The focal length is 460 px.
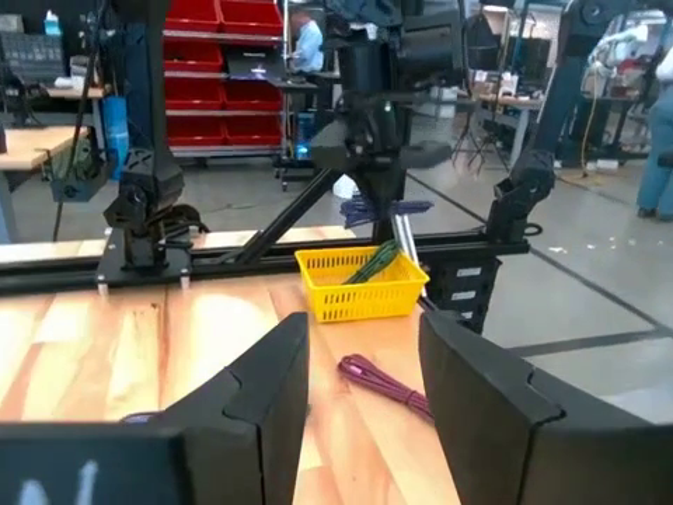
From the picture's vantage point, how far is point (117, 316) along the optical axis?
562 millimetres

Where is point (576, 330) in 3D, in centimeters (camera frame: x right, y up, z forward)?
(110.9, -36.0, 210.7)

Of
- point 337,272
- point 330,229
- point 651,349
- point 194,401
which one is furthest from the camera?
point 651,349

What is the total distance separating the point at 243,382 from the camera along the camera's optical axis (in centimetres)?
7.0

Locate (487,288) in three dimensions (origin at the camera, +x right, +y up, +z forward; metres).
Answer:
(0.271, -0.065, 0.823)

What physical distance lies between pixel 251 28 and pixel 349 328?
169.97 inches

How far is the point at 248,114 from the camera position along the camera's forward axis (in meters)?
4.486

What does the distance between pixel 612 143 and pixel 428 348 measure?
574.8 centimetres

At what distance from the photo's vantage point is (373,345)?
0.538 m

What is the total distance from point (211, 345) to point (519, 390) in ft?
1.607

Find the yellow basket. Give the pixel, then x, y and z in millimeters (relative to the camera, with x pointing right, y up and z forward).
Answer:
[356,292], at (24, -49, 558)

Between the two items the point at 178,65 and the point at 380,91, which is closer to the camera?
the point at 380,91

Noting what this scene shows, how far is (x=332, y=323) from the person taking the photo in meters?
0.577

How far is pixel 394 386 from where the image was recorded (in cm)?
45.6

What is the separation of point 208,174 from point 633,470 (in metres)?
4.515

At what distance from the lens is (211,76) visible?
13.879 ft

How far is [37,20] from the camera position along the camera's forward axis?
12.561ft

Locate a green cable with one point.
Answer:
(382, 263)

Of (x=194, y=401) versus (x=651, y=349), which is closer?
(x=194, y=401)
